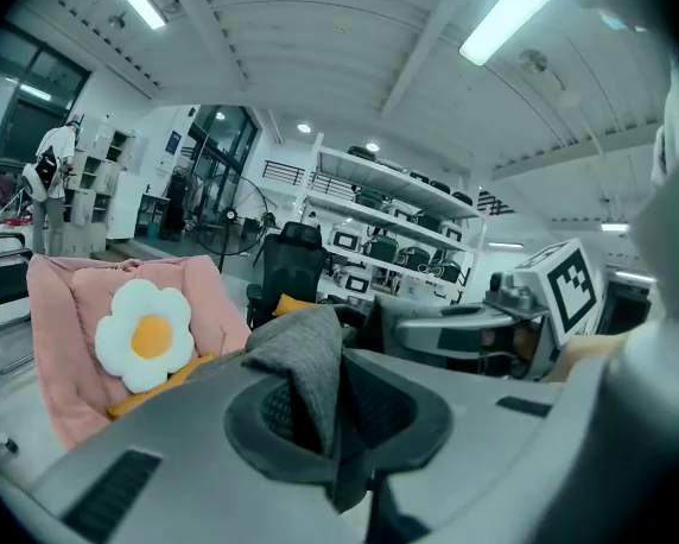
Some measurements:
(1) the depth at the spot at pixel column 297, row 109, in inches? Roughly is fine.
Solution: 68 in
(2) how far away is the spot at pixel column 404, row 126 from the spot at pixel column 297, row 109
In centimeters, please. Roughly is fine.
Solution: 139 cm
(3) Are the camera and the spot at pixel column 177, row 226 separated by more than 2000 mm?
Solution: yes
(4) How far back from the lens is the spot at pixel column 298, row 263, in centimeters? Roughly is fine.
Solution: 138 cm
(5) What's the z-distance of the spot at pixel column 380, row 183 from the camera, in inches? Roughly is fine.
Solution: 72 in
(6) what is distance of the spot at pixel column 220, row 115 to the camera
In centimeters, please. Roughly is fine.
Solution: 345 cm
